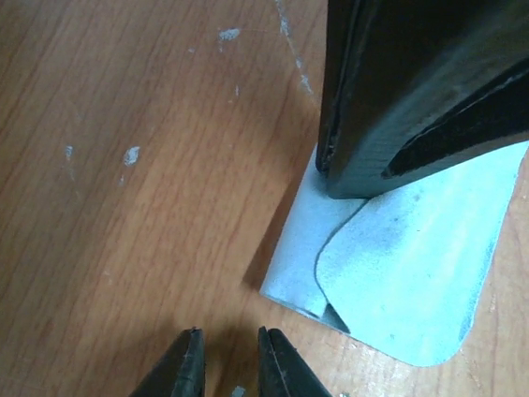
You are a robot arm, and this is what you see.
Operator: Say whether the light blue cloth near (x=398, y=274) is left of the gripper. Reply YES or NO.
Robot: NO
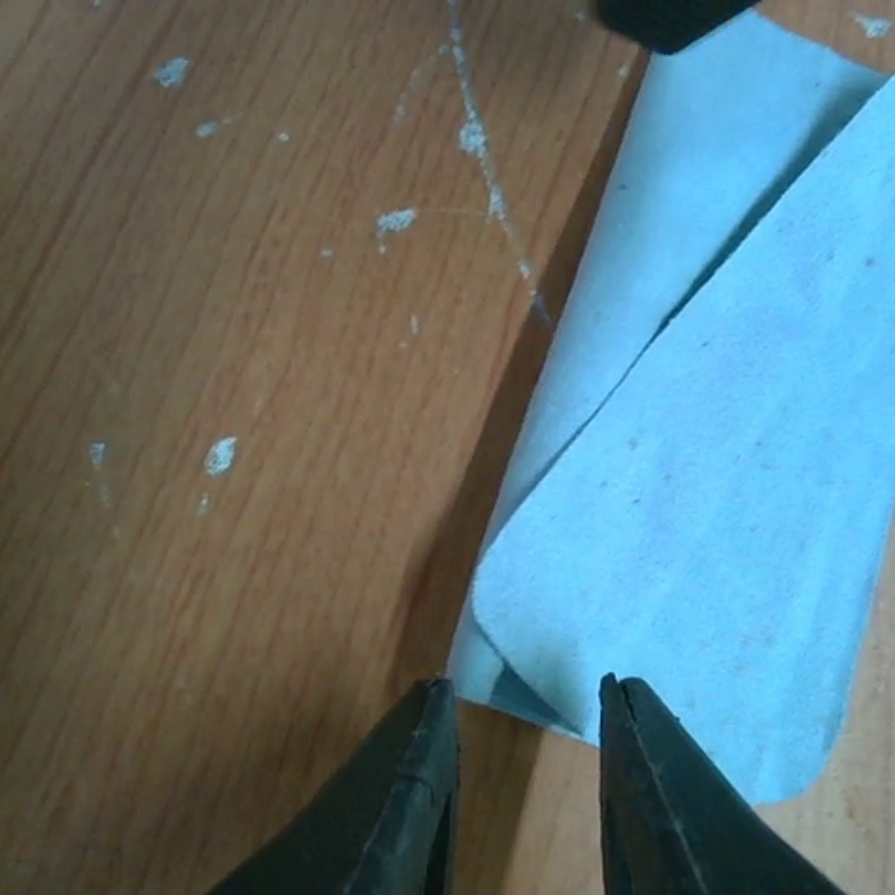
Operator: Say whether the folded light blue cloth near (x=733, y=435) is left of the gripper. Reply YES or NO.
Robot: NO
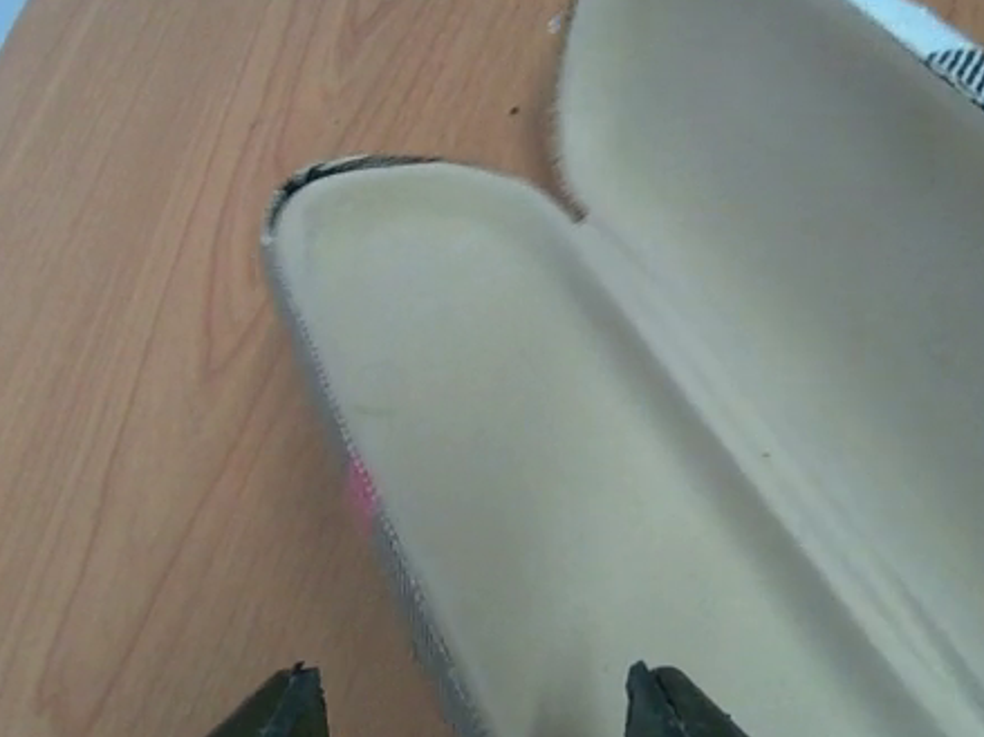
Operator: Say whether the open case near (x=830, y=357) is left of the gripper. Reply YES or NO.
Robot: NO
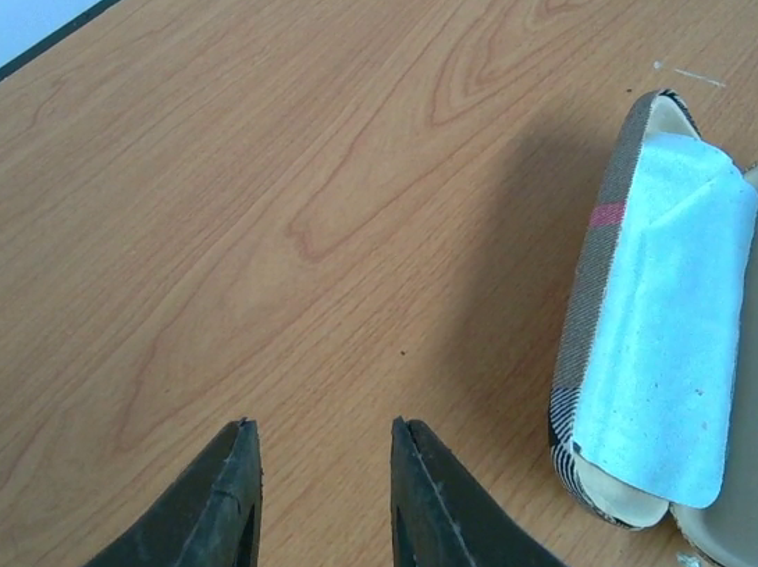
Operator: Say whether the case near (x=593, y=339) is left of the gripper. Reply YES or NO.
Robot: NO
